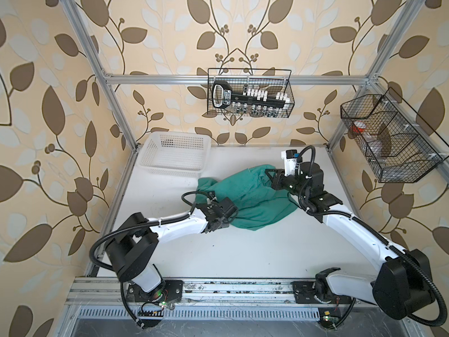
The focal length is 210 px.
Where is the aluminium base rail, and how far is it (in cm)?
(95, 299), 75.1 cm
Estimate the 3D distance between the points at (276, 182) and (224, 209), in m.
0.203
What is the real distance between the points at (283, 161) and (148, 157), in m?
0.716
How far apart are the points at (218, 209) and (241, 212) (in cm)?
27.8
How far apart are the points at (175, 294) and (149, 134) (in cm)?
80.1
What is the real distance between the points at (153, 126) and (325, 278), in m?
1.043
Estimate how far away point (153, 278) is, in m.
0.609
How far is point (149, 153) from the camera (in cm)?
112.0
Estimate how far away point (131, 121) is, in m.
1.141
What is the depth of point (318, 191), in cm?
63.2
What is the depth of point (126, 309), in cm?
71.6
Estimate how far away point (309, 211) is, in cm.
61.2
